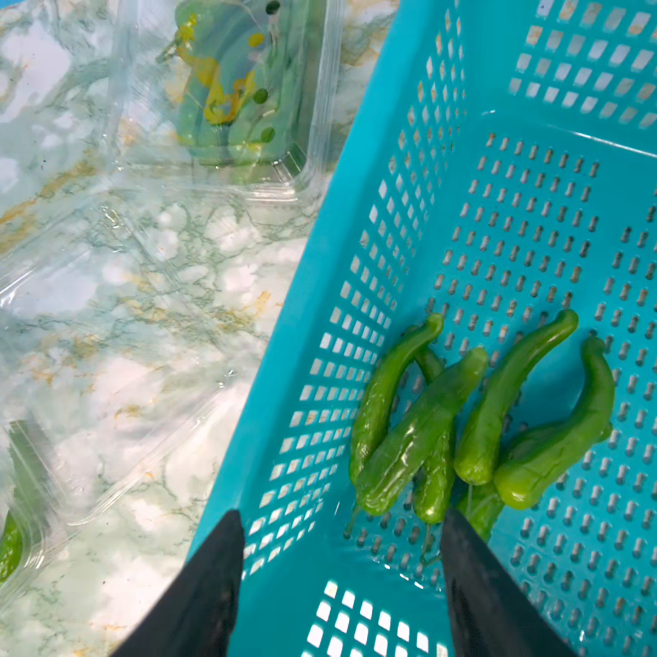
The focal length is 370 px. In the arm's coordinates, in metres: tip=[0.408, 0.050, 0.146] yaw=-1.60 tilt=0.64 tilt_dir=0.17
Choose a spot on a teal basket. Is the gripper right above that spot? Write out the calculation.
Teal basket: at (639, 172)
Where the gripper would land: (360, 452)
Error right in the image ≈ 0.163 m
Error up in the image ≈ 0.151 m
Image right, in the arm's axes = (cos(yaw), sin(yaw)) = (cos(-1.60), sin(-1.60)) = (-0.029, -1.000)
Image up, in the arm's axes = (-sin(yaw), cos(yaw)) = (1.000, -0.029)
Move = error right × image right + error up × image up = 0.163 × (-0.029, -1.000) + 0.151 × (1.000, -0.029) = (0.146, -0.167) m
Target = tip + move = (0.408, 0.050) + (0.146, -0.167) = (0.554, -0.117) m
Distance to move = √(0.146² + (-0.167)²) = 0.222 m
Lined up (within 0.02 m)? 0.222 ≥ 0.02, so no
